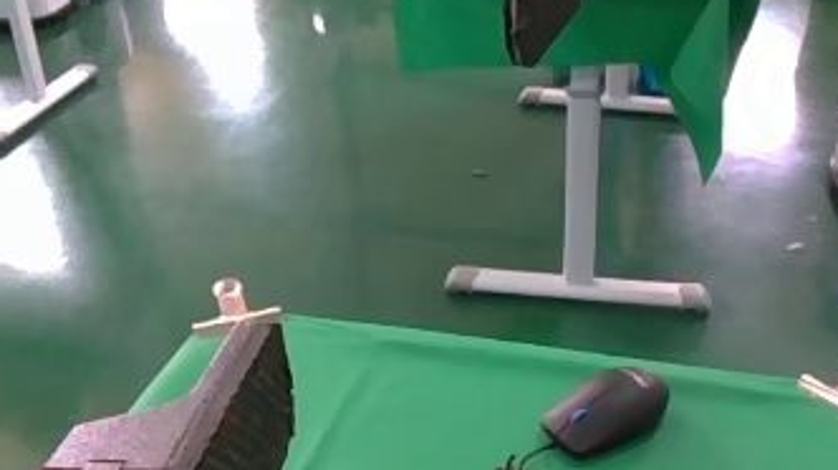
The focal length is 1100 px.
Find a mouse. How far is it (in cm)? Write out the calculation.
Pixel: (614, 408)
Opposite edges: (550, 439), (666, 381)
Size in pixels = √((666 − 550)² + (439 − 381)²) = 130 px
Physical size ≈ 10.0 cm
Distance from the camera = focal length × physical size ÷ size in pixels = 1100 × 10.0 ÷ 130 = 84.6 cm
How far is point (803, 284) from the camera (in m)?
2.307
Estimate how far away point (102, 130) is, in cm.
276.8
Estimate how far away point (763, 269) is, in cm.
234.7
